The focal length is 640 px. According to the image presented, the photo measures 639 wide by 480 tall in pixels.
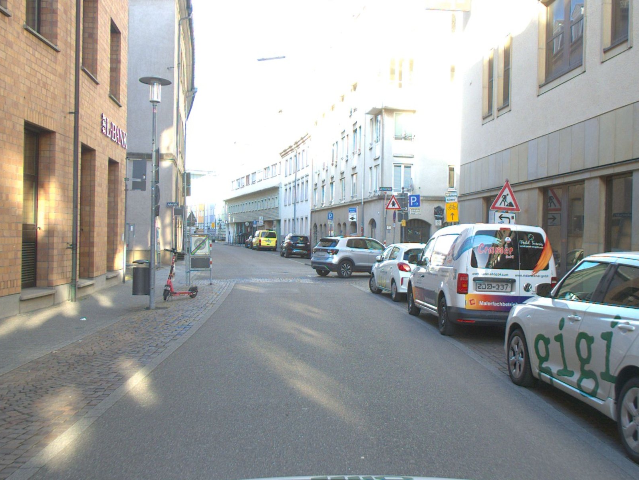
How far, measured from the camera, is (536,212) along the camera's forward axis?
16.1 meters

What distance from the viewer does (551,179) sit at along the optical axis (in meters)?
15.0

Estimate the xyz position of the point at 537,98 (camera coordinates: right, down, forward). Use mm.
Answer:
(5408, -3335, 15900)

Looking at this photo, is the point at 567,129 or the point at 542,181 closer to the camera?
the point at 567,129

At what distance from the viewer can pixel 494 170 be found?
62.4 ft

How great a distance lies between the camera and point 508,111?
58.8 ft

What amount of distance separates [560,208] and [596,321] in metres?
11.7

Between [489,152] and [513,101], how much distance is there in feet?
8.30

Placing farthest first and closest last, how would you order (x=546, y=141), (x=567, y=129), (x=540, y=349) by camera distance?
(x=546, y=141)
(x=567, y=129)
(x=540, y=349)

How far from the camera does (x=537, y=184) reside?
625 inches

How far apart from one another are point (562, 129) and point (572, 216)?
1.92 metres

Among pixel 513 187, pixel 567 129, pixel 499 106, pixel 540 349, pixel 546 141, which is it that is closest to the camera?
pixel 540 349

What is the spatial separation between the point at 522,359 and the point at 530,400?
0.78 m

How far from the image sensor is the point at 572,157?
13.9m

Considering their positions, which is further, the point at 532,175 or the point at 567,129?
the point at 532,175

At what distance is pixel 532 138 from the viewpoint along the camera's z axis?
53.2ft

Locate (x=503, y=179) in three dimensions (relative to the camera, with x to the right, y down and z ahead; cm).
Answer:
(522, -164, 1818)

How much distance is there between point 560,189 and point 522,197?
923 mm

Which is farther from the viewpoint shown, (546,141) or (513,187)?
(513,187)

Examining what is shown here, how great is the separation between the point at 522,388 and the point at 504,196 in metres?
10.2

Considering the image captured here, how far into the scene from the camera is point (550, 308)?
255 inches

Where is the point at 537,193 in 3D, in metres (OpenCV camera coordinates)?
(5.42, -1.10, 15.93)

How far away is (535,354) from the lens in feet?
21.9
